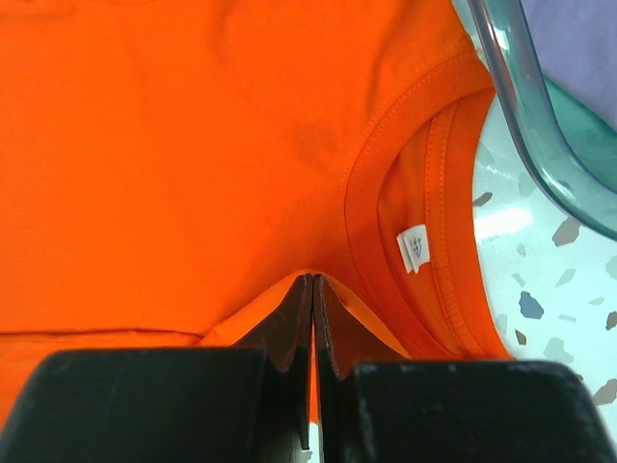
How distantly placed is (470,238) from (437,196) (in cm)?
3.5

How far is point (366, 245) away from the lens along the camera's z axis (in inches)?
9.49

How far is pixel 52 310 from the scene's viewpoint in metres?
0.304

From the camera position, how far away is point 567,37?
0.185m

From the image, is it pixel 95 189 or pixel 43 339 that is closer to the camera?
pixel 95 189

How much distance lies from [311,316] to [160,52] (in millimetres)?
206

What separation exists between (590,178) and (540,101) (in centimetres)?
3.5

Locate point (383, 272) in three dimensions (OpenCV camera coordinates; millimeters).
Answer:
(43, 22, 244)

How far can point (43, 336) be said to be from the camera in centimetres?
31.5

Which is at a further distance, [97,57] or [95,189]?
[95,189]

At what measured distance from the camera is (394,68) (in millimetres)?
207

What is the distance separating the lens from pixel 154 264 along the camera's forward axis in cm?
27.5

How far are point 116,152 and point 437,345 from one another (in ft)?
0.821

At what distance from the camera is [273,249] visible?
0.838ft

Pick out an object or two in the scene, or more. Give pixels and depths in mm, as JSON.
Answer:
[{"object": "white neck label", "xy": [414, 248], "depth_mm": 234}]

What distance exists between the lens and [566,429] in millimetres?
29

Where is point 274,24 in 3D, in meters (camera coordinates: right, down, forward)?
(-0.024, -0.121, 0.214)

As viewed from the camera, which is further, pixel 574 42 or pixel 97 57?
pixel 97 57
